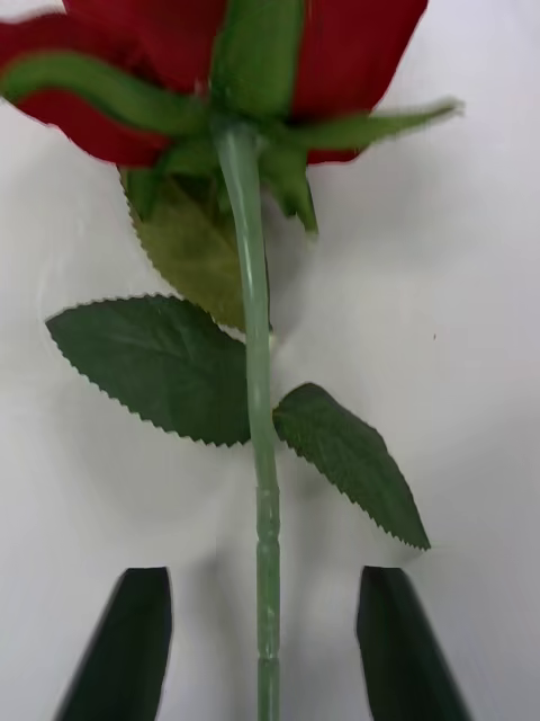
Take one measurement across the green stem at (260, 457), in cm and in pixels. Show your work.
True span ≈ 14.6 cm
Opposite edges: (234, 121), (280, 696)
Span in pixels = √((280 − 234)² + (696 − 121)²) = 577 px
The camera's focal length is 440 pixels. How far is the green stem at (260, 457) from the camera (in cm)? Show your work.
Distance = focal length × true span / span in pixels = 440 × 14.6 / 577 = 11.1 cm
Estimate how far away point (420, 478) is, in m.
0.130
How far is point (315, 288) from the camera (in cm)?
13.4
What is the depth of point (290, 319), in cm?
13.2
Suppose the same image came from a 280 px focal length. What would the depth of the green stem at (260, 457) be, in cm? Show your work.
Distance = focal length × true span / span in pixels = 280 × 14.6 / 577 = 7.1 cm
